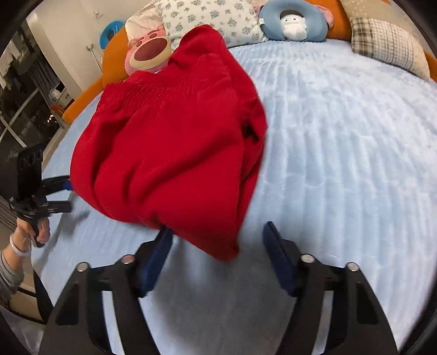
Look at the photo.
(1) Find the distance between the spot at pixel <309, 113> and the camera.
(A) 9.7 centimeters
(B) 17.1 centimeters
(C) 30.1 centimeters
(D) 52.9 centimeters
Solution: (B)
(2) Camera-wise, the spot at pixel <145, 205> or the spot at pixel <285, 112>, which is closer?
(A) the spot at pixel <285, 112>
(B) the spot at pixel <145, 205>
Solution: (B)
(3) What's the z-distance of the spot at pixel <359, 134> from the camera?
(A) 13.3 centimeters
(B) 25.9 centimeters
Solution: (A)
